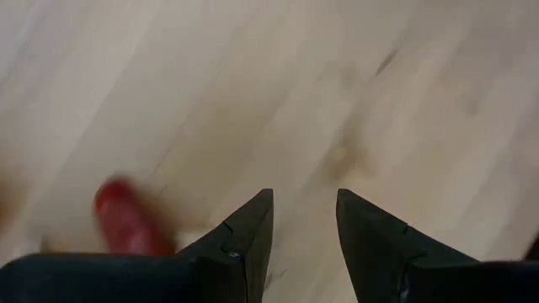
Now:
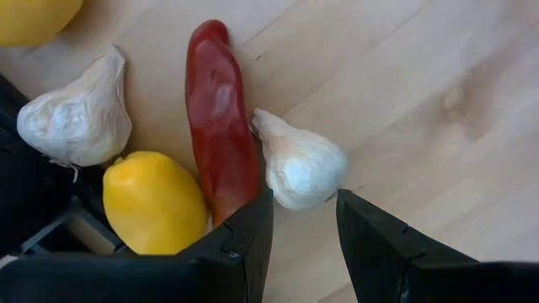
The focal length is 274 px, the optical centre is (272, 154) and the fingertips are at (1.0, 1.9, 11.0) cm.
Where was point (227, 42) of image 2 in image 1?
[129, 194]
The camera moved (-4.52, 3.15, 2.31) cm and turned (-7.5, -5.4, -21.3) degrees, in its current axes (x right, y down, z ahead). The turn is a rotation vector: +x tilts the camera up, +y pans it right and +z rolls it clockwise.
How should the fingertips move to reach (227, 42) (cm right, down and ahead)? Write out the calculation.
Match in image 1: (129, 194)
Lens distortion: small
With the camera's turn undone = (129, 194) rotated by (7.5, 5.4, 21.3) degrees = (162, 110)
Disparity in y = 110 − 42 = 68 px
Pixels from centre = 110 − 154 = -44 px
Depth = (focal length × move down − pixels from centre × move ahead) / disparity = (274 × 3.15 − (-44) × 2.31) / 68 = (863.1 − (-101.64)) / 68 = 964.74 / 68 = 14.2 cm
Right of the camera = (x − centre x) × depth / focal length = (227 − 272) × 14.2 / 274 = -2.3 cm
Down from the camera = (y − centre y) × depth / focal length = (42 − 154) × 14.2 / 274 = -5.8 cm
From the fingertips = (right, down, depth) − fingertips = (-2.3, -5.8, 14.2) − (1.0, 1.9, 11.0) = (-3.3, -7.7, 3.2) cm
Is that point where the fingertips would close? no
